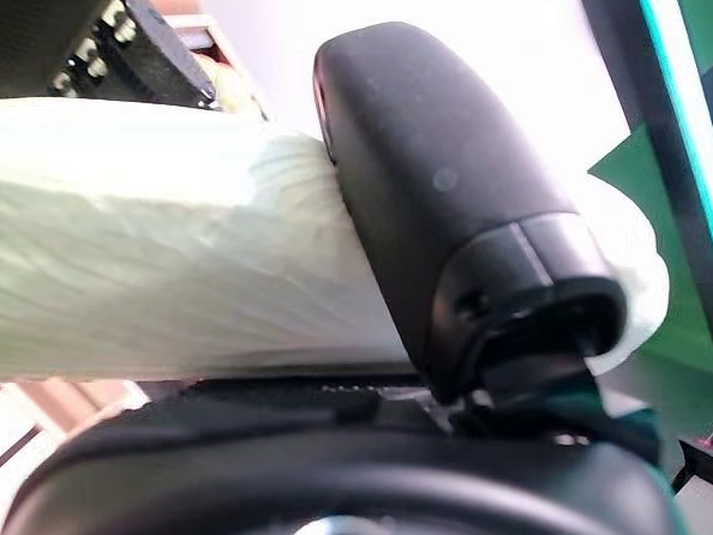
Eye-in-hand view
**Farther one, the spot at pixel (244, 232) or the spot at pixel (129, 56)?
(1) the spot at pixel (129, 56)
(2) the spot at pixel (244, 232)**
1

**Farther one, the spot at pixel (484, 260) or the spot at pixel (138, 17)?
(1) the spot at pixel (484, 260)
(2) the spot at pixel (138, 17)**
2

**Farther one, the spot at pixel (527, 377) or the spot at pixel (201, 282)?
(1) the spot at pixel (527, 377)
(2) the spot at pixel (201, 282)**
2

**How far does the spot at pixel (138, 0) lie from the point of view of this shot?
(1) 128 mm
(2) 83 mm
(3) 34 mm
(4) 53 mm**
1

